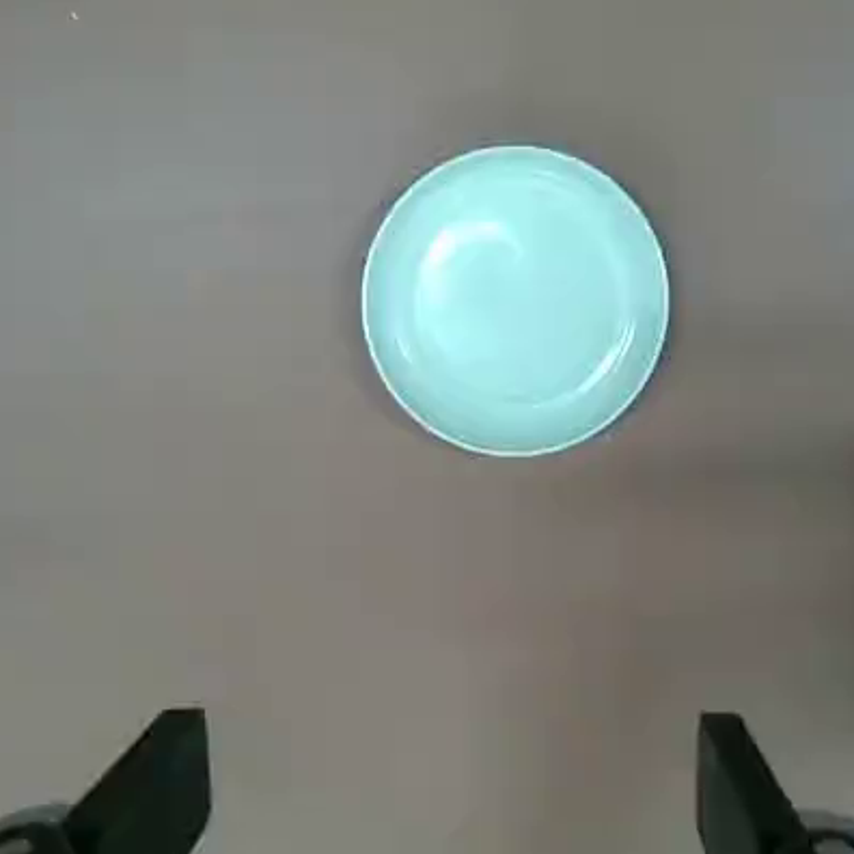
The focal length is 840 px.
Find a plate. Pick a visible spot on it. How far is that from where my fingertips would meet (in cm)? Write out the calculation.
Where the fingertips would meet: at (457, 725), depth ~ 15.6 cm
Plate: at (514, 270), depth ~ 55.4 cm
Forward = object depth - fingertip depth = 55.4 - 15.6 = 39.8 cm
Right of the fingertips ~ 1.6 cm
Down from the fingertips ~ -17.2 cm
Total distance = sqrt(forward**2 + right**2 + down**2) = sqrt(39.8**2 + 1.6**2 + (-17.2)**2) = 43.4 cm
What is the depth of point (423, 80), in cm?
53.7
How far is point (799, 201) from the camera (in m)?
0.552
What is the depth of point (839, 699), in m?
0.632
